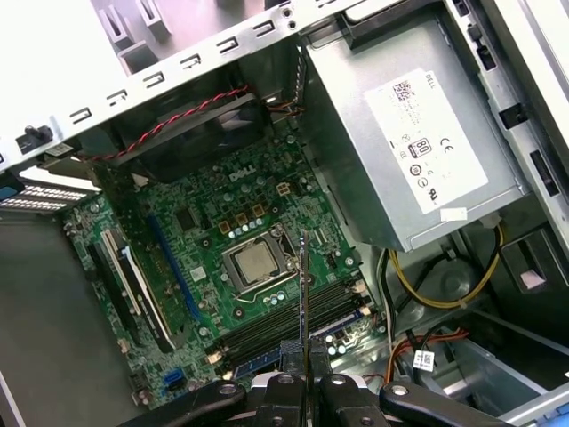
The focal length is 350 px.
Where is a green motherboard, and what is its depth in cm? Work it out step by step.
Position in the image: (208, 239)
Endpoints: (100, 303), (330, 208)
Size in pixels = √((330 - 100)² + (303 - 208)²) = 249 px
Actual size ≈ 24.2 cm
Depth = focal length · actual size / size in pixels = 350 · 24.2 / 249 = 34.0 cm
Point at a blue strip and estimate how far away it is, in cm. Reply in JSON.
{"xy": [153, 220], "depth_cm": 34.0}
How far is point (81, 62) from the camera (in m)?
0.357
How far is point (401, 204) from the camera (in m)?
0.202
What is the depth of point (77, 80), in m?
0.358
